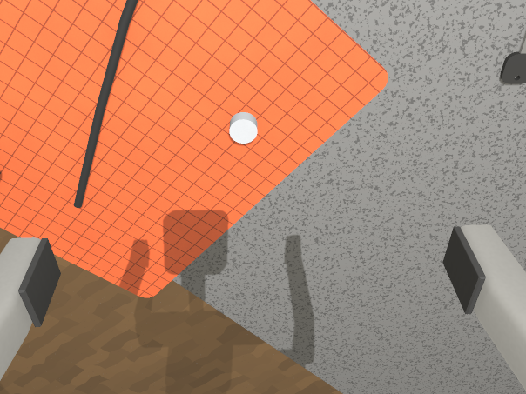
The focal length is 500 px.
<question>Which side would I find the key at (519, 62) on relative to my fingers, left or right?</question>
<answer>right</answer>
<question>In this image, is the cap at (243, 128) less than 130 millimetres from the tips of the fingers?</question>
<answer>No.</answer>
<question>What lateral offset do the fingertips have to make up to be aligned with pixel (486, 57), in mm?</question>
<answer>169 right</answer>
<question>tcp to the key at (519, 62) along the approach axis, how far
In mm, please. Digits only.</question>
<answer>240</answer>
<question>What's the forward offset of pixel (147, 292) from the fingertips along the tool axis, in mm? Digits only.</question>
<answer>247</answer>
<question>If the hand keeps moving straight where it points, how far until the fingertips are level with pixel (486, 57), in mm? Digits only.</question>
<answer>244</answer>
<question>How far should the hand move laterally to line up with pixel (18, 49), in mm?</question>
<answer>156 left</answer>
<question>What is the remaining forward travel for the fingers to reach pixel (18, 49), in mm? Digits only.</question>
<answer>249</answer>
